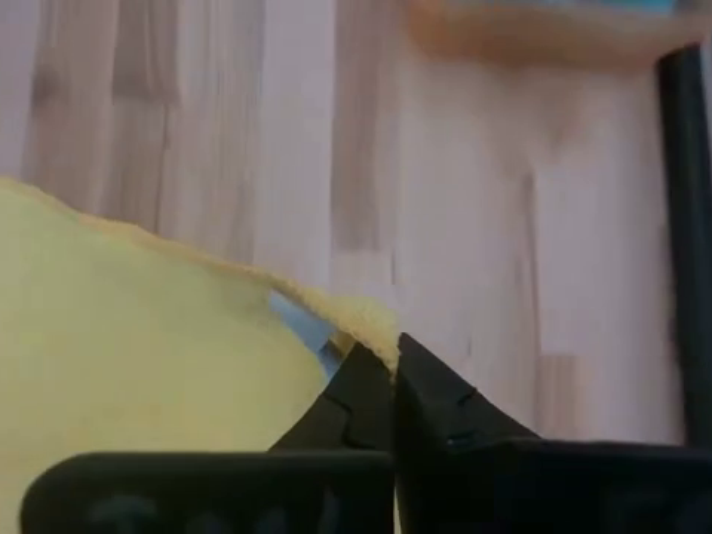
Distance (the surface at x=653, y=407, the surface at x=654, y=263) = 0.092 m
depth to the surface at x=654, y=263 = 0.325 m
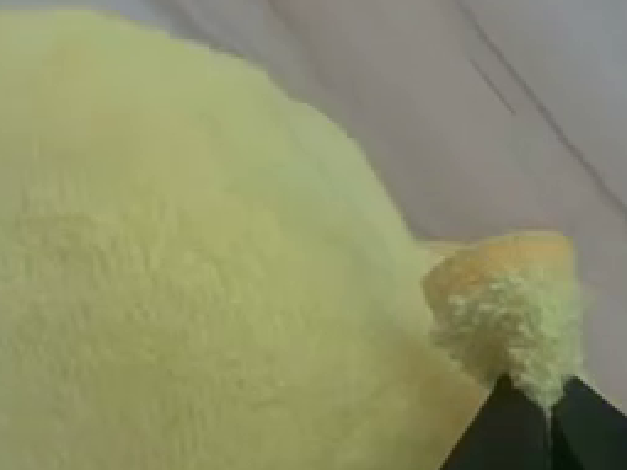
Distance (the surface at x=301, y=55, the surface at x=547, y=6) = 0.086 m
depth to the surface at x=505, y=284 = 0.103 m
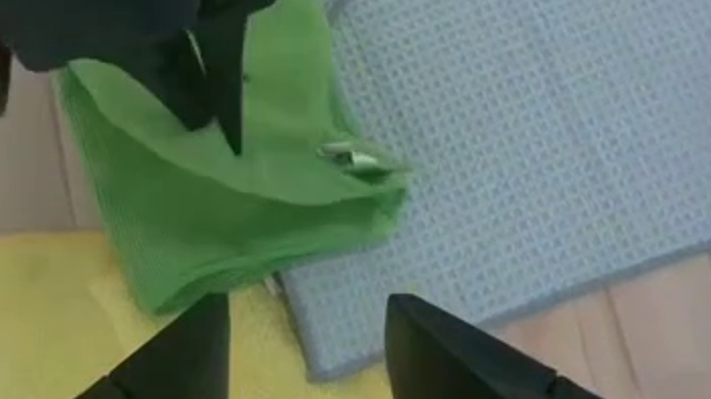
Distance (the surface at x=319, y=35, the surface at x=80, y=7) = 0.210 m
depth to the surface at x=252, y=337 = 0.330 m
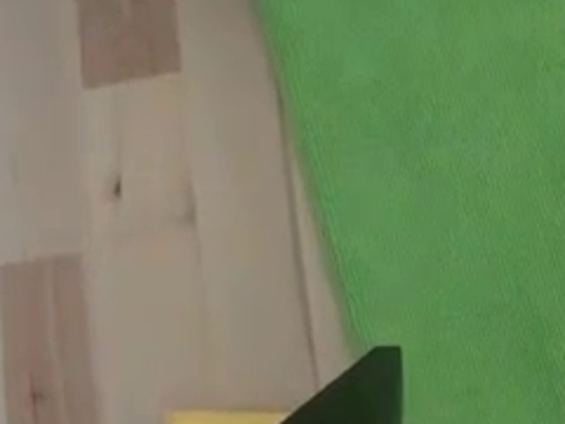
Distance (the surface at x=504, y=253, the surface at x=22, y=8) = 0.251 m
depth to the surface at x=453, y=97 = 0.309 m
